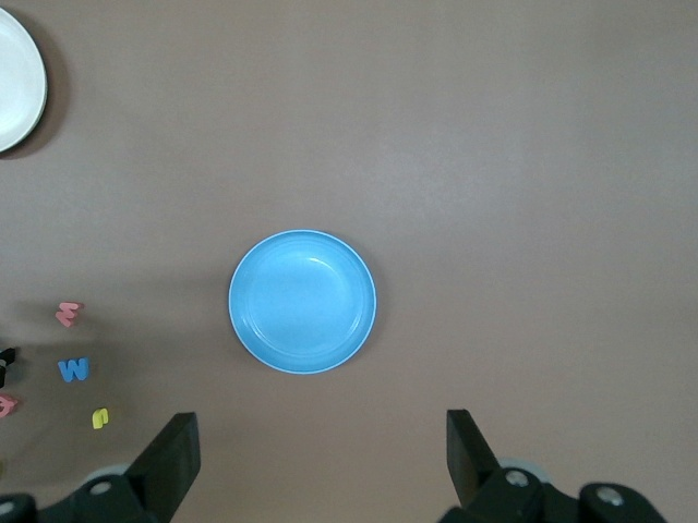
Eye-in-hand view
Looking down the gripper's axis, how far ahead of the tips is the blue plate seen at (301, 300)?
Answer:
around 42.0 centimetres
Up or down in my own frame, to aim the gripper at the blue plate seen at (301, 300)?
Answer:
down
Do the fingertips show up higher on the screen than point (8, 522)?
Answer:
yes
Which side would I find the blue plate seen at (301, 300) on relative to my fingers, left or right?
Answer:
left
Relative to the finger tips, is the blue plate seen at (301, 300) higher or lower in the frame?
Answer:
higher
